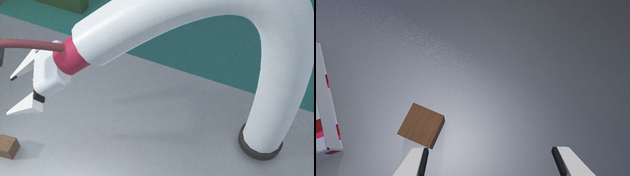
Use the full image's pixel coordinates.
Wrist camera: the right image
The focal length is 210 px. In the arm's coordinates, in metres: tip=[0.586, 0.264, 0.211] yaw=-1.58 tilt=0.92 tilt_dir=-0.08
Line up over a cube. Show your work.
Cube: at (422, 125)
Spot straight below the gripper: (472, 154)
Offset right in the image ≈ -0.049 m
Offset up in the image ≈ 0.026 m
Image right, in the arm's axes = (cos(yaw), sin(yaw)) = (cos(-1.58), sin(-1.58)) = (-0.009, -1.000)
Image up, in the arm's axes = (-sin(yaw), cos(yaw)) = (1.000, -0.009)
Move = offset right · image right + offset up · image up = -0.049 · (-0.009, -1.000) + 0.026 · (1.000, -0.009) = (0.026, 0.049) m
Goal = tip + move = (0.586, 0.264) + (0.026, 0.049) = (0.612, 0.313) m
Length of the move = √(0.026² + 0.049²) = 0.055 m
Already lined up (within 0.02 m)? 0.055 ≥ 0.02, so no
